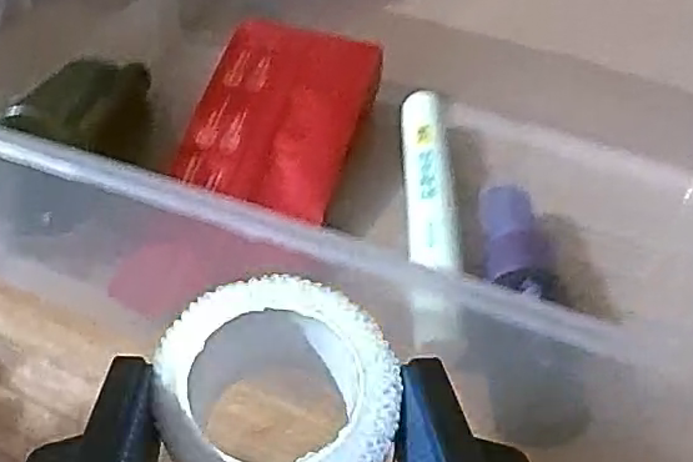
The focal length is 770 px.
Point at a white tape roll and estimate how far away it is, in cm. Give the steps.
Location: (237, 330)
Opposite edges: (154, 397), (400, 397)
Size in pixels = 400 - 154 = 246 px
Actual size ~ 3.7 cm
Depth = focal length * actual size / size in pixels = 770 * 3.7 / 246 = 11.6 cm
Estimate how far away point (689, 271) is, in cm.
23.3
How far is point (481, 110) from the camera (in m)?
0.294
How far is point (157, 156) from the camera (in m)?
0.274
